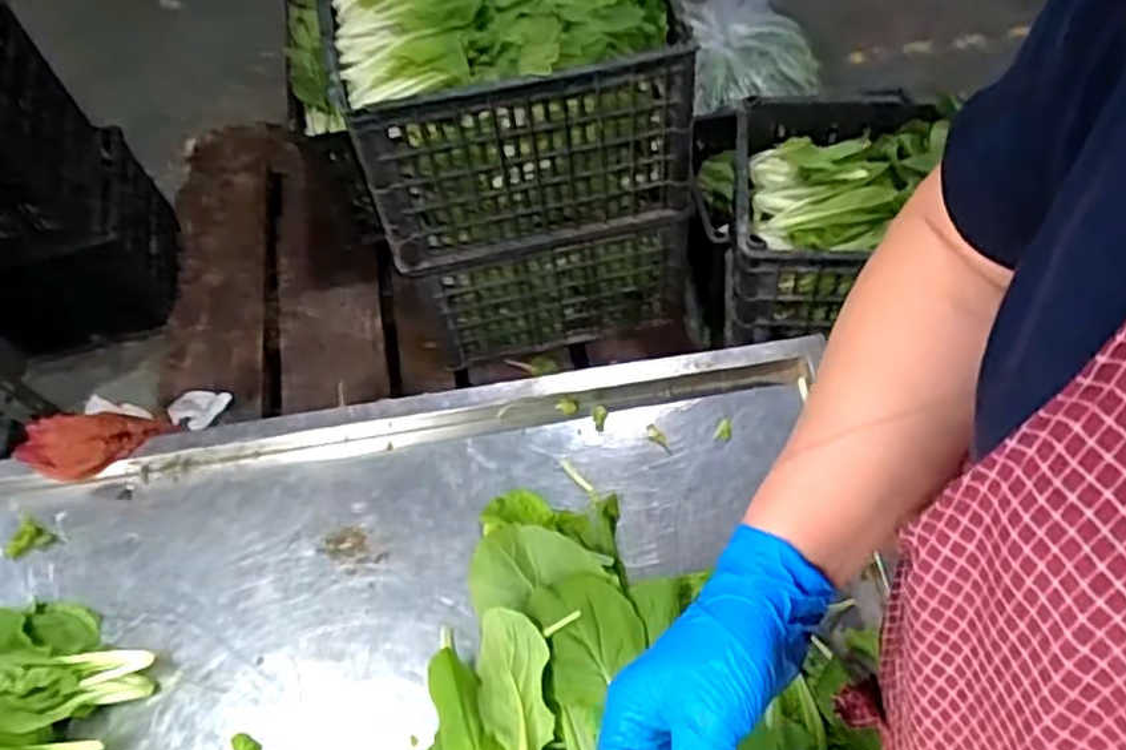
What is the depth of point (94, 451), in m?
0.591
